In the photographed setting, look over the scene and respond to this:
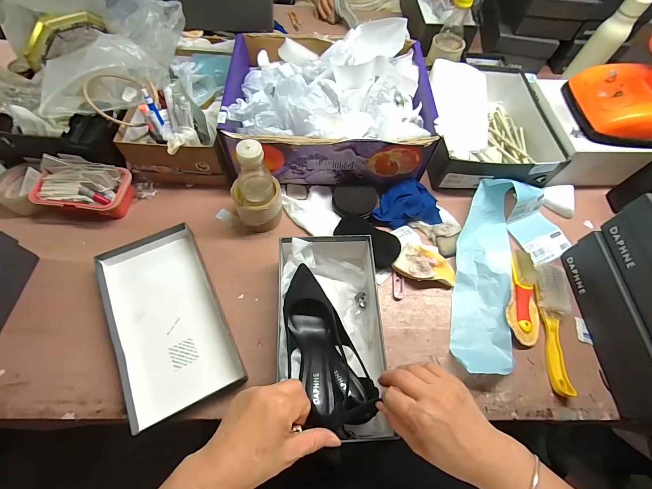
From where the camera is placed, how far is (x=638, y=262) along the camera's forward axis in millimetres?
470

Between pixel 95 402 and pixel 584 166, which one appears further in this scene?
pixel 584 166

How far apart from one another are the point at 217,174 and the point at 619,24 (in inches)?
37.15

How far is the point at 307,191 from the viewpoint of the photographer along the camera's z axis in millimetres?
666

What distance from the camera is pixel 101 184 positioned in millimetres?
601

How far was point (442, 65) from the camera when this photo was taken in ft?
2.36

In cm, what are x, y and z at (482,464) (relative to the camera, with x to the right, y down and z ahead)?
(13.9, 19.6, 27.5)

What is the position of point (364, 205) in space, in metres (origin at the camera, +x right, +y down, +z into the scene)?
(0.077, -0.079, 0.621)

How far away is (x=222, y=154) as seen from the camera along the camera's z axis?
586 mm

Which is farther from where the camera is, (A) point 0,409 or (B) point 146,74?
(B) point 146,74

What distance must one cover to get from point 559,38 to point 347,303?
90.0 cm

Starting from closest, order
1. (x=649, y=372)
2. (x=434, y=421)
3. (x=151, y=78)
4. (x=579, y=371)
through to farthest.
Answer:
(x=434, y=421)
(x=649, y=372)
(x=579, y=371)
(x=151, y=78)

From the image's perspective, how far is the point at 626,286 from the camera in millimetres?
487

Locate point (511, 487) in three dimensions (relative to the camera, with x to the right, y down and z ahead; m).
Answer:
(0.159, 0.210, 0.266)

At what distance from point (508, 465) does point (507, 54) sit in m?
0.94

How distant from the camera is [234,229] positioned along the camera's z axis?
0.62 m

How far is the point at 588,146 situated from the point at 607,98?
0.311ft

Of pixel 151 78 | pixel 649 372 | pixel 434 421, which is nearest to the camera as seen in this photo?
pixel 434 421

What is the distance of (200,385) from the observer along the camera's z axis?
47.6 cm

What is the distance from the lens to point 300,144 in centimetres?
55.0

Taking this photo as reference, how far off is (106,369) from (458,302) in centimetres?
60.3

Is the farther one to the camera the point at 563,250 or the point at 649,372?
the point at 563,250

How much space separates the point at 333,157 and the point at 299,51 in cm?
28.8
